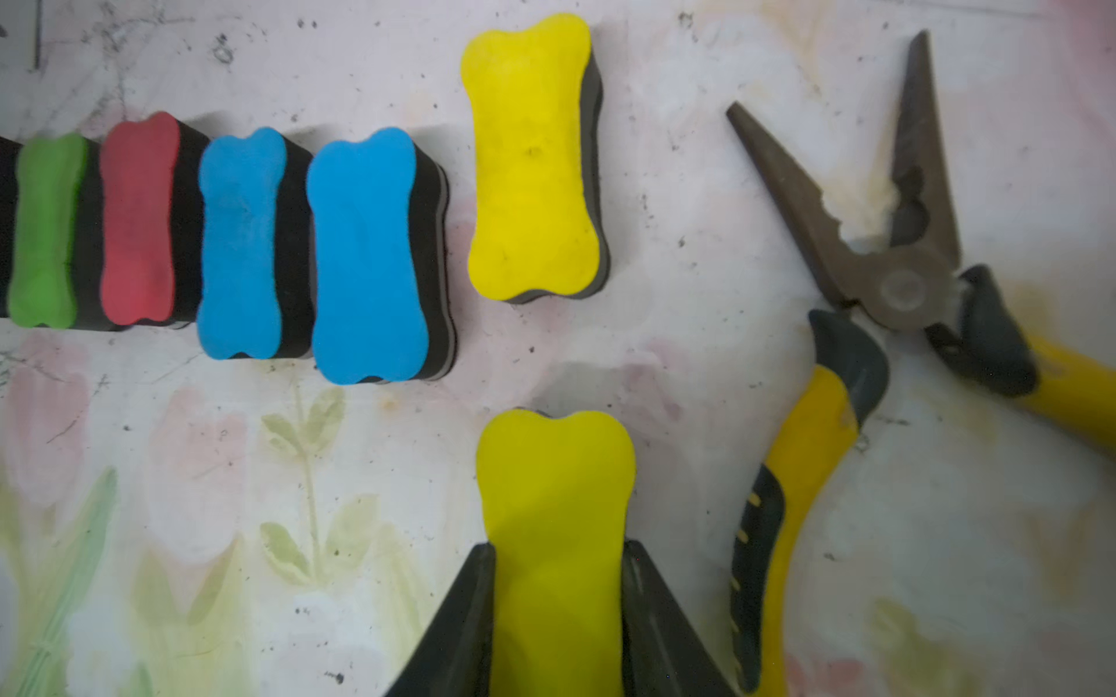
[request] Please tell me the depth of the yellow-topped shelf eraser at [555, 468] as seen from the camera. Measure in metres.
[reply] about 0.094 meters
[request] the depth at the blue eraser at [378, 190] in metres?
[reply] about 0.116 meters
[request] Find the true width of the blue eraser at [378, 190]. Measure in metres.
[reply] about 0.039 meters
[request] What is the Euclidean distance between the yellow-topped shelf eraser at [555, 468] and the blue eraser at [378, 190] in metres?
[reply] about 0.091 meters
